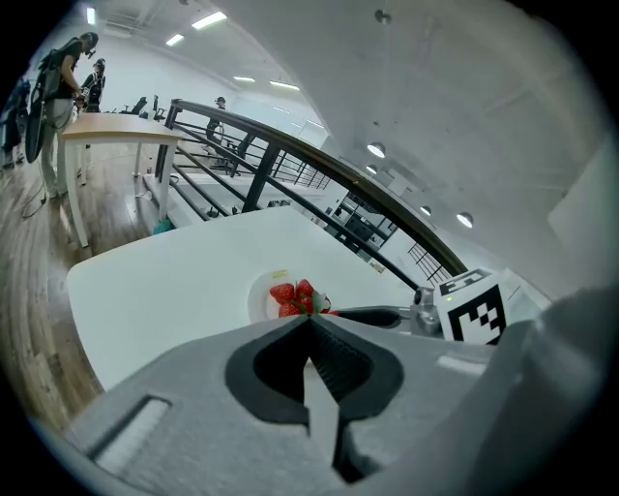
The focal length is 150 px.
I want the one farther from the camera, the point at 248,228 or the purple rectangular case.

I don't see a purple rectangular case.

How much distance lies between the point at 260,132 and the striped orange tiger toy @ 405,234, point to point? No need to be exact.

There isn't a striped orange tiger toy in this view.

